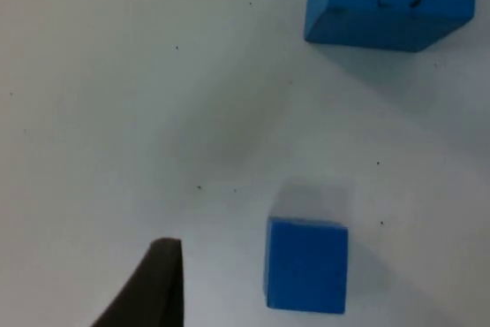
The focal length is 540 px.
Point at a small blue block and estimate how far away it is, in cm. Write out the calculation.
Location: (306, 251)
Edge pixels: (265, 263), (346, 268)
Span in the image = sqrt((346 - 265)^2 + (268 - 263)^2) = 81 px
Real span: about 3.0 cm
Depth = focal length * real span / span in the image = 540 * 3.0 / 81 = 20.0 cm
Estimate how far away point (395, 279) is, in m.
0.226
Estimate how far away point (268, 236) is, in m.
0.210
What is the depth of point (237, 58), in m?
0.235
